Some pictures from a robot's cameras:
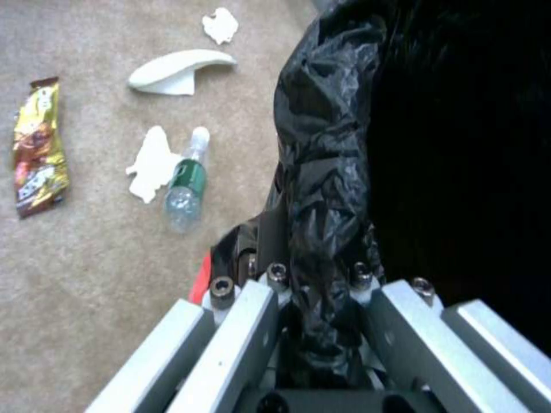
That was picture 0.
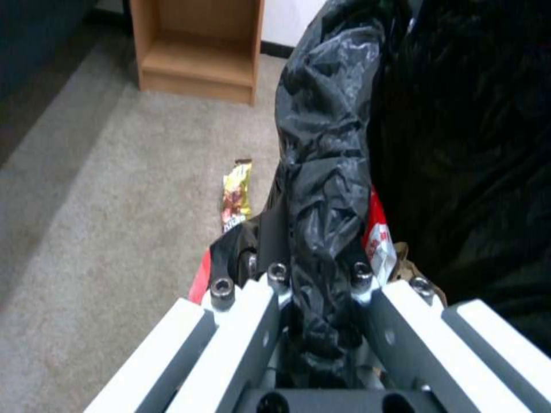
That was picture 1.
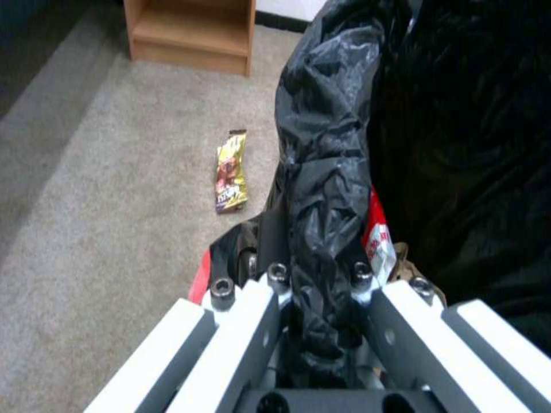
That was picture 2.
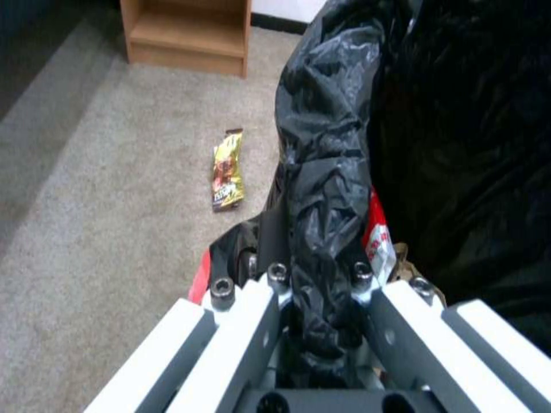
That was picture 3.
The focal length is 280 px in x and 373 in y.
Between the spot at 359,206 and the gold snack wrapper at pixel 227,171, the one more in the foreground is the spot at 359,206.
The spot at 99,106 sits 75.4 centimetres from the camera.
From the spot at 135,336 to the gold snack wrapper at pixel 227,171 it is 33.8 centimetres.
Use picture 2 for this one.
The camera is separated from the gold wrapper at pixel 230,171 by 67.9 centimetres.
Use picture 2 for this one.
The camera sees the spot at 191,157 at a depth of 70.4 centimetres.
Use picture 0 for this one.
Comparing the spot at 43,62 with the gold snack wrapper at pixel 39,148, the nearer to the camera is the gold snack wrapper at pixel 39,148.
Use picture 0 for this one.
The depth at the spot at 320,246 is 9.4 centimetres.
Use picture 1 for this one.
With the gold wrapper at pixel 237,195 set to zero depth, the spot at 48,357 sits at -26.3 centimetres.
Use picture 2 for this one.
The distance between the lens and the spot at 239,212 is 63.7 centimetres.
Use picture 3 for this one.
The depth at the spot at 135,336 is 45.5 centimetres.
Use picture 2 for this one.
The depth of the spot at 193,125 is 77.3 centimetres.
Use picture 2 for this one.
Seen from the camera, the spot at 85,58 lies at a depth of 84.3 centimetres.
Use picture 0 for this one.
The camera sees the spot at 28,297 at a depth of 36.5 centimetres.
